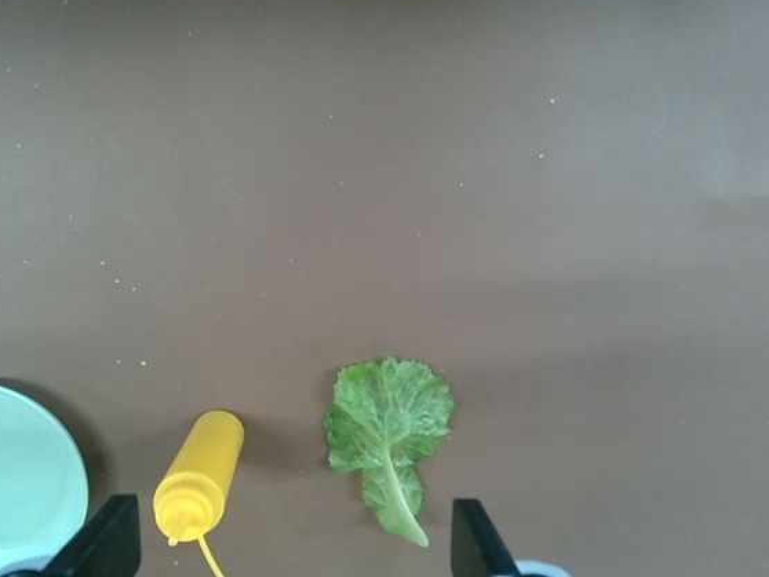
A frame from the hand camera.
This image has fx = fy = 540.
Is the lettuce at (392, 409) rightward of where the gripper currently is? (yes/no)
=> Yes
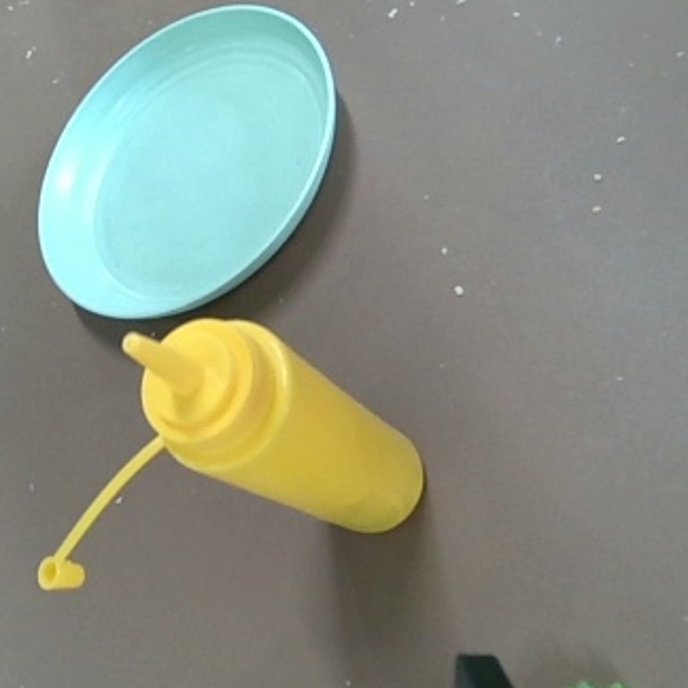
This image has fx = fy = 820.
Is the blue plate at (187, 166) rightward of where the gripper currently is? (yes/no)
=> No
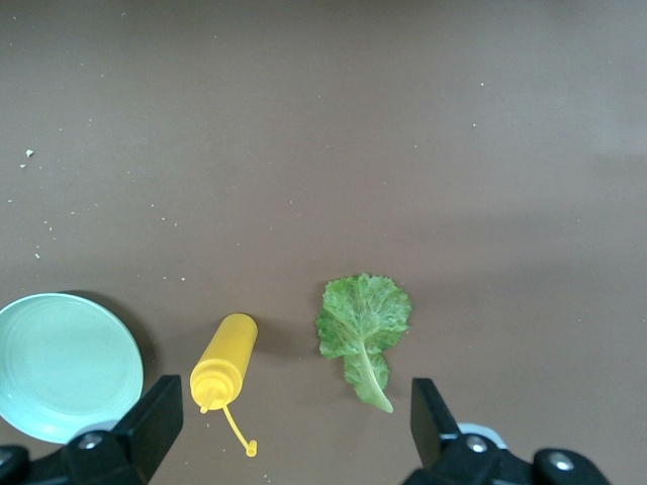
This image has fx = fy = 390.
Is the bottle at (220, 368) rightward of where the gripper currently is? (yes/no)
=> No
